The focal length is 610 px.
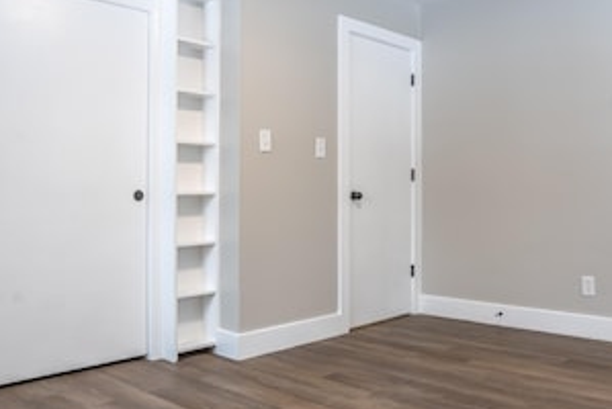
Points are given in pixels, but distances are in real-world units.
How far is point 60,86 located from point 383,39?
2.24 m

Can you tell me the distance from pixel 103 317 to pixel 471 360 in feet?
6.62

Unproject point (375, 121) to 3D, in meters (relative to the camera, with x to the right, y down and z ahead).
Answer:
(0.51, -0.60, 4.32)

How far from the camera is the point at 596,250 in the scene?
148 inches

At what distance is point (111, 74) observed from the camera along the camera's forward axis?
10.9 feet

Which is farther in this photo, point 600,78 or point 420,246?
point 420,246

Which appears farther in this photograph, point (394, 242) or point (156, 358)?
point (394, 242)

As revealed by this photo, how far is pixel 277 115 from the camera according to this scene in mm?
3670

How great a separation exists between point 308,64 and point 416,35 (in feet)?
4.04

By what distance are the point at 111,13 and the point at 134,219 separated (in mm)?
1125

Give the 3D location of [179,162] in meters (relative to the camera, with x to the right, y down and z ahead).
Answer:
(-0.74, -0.25, 3.62)

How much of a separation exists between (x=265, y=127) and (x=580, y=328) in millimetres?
2376

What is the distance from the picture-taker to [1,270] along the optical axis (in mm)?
2970

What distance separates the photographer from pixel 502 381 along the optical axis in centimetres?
298

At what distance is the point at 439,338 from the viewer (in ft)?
12.7

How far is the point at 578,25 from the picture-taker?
3819 millimetres

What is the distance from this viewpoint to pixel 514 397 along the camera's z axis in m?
2.74

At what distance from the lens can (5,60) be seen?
116 inches

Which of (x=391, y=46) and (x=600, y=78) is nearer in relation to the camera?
(x=600, y=78)

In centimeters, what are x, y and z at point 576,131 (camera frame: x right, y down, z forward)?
(177, -48, 385)

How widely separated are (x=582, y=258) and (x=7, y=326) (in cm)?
331
